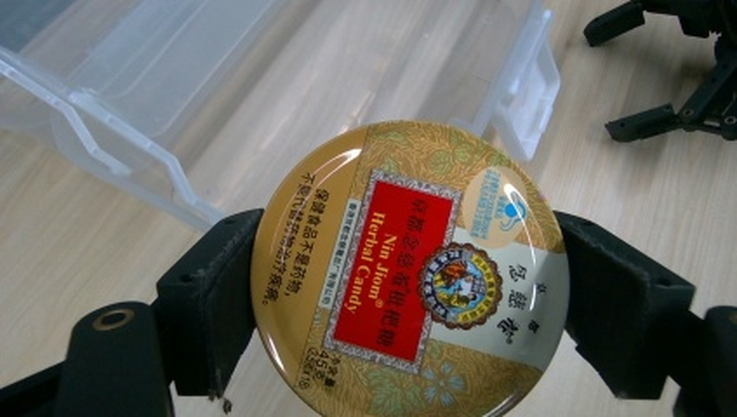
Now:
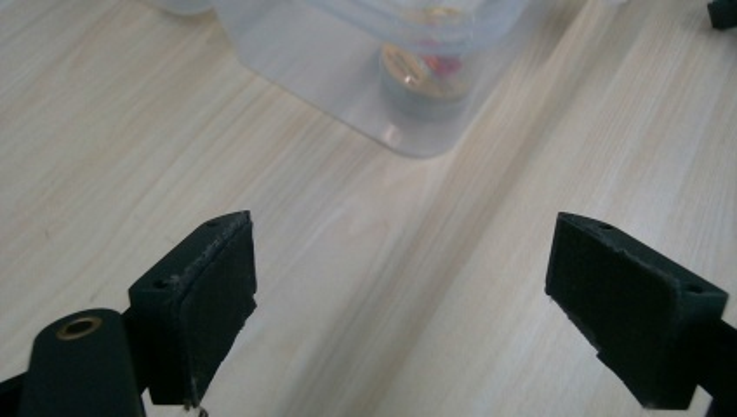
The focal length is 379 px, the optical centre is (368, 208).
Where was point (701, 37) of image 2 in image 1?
[604, 147]
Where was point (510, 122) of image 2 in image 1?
hidden
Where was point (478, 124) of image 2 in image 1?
hidden
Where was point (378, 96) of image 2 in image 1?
hidden
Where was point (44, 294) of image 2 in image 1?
out of view
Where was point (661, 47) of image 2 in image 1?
[571, 162]
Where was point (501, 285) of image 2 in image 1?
out of view
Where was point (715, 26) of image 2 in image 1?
[614, 139]
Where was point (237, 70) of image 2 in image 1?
[175, 227]
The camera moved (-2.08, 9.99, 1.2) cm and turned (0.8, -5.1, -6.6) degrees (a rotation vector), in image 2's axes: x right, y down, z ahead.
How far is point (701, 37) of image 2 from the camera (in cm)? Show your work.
In image 1: (604, 147)
Lens distortion: small
Corrected for the turn = (604, 147) rotated by (-0.8, 5.1, 6.6) degrees = (659, 180)
Parallax in y = 180 - 37 = 143 px
Pixels from centre = 180 - 208 = -28 px
Depth = (focal length × move down - pixels from centre × move ahead) / parallax = (379 × 9.99 - (-28) × 1.2) / 143 = (3786.21 - (-33.6)) / 143 = 3819.81 / 143 = 26.7 cm
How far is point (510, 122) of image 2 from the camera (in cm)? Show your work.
In image 1: hidden, so can't triangulate
Estimated depth ≈ 23.9 cm
